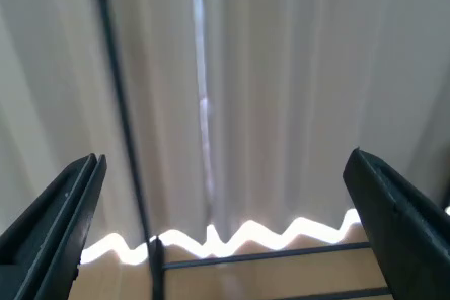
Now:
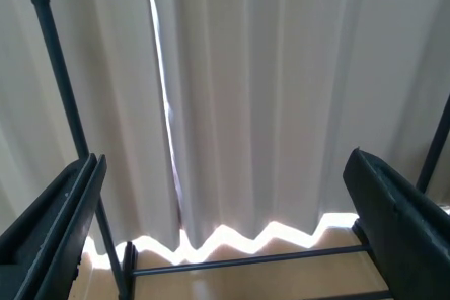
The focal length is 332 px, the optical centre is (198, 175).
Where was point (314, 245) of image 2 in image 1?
[341, 240]
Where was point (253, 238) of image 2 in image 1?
[281, 233]
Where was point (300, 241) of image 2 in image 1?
[325, 237]
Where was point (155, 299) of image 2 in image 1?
[185, 292]
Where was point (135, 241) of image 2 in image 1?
[162, 236]
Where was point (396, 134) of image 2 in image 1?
[424, 130]
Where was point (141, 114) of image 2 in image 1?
[177, 109]
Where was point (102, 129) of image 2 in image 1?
[138, 124]
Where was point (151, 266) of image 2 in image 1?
[180, 259]
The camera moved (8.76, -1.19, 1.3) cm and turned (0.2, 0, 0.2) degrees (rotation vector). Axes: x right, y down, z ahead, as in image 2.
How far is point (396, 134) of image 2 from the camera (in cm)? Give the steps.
Match in image 1: (424, 130)
Lens distortion: too large to triangulate
Depth by eye ~ 90.3 cm
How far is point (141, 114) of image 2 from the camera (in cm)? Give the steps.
Match in image 1: (177, 109)
Lens distortion: small
With the camera's turn undone = (177, 109) rotated by (-0.2, 0, -0.2) degrees = (177, 110)
Disparity in x = 177 - 141 = 36 px
Pixels from centre = 177 - 198 = -21 px
Depth = (focal length * move right - pixels from centre * move ahead) / disparity = (332 * 8.76 - (-21) * 1.3) / 36 = (2908.32 - (-27.3)) / 36 = 2935.62 / 36 = 81.5 cm
